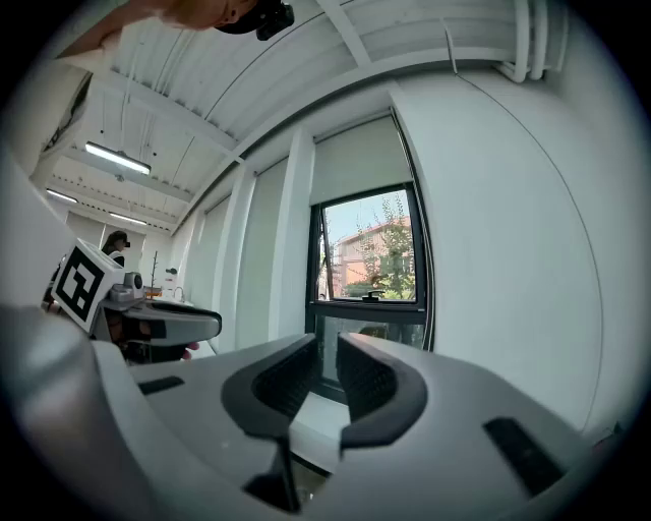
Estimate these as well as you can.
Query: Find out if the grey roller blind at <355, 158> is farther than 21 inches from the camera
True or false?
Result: True.
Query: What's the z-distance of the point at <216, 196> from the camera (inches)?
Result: 88.4 inches.
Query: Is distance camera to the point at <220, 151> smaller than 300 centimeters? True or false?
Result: True.
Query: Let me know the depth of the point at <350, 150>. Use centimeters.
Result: 104.1 centimeters.
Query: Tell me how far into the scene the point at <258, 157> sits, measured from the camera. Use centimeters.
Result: 152.1 centimeters.
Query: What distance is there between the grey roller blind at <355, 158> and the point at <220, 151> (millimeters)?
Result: 1649 millimeters.
